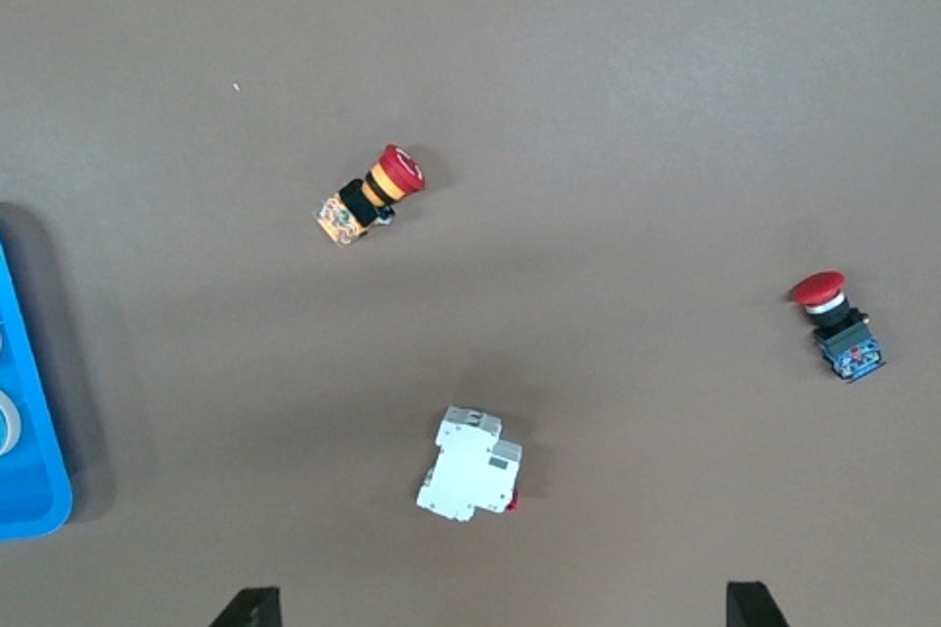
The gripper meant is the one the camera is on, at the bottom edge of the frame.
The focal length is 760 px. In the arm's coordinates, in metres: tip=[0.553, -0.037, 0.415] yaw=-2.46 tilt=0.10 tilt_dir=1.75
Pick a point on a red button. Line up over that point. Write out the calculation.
Red button: at (815, 291)
Going straight down, the gripper lands at: (560, 291)
Error right in the image ≈ 0.185 m
Error up in the image ≈ 0.003 m
Image right, in the arm's axes = (cos(yaw), sin(yaw)) = (cos(-2.46), sin(-2.46)) = (-0.777, -0.630)
Image up, in the arm's axes = (-sin(yaw), cos(yaw)) = (0.630, -0.777)
Move = error right · image right + error up · image up = 0.185 · (-0.777, -0.630) + 0.003 · (0.630, -0.777) = (-0.142, -0.119) m
Goal = tip + move = (0.553, -0.037) + (-0.142, -0.119) = (0.411, -0.156) m
Distance to move = √((-0.142)² + (-0.119)²) = 0.185 m
Already lined up (within 0.02 m)? 0.185 ≥ 0.02, so no
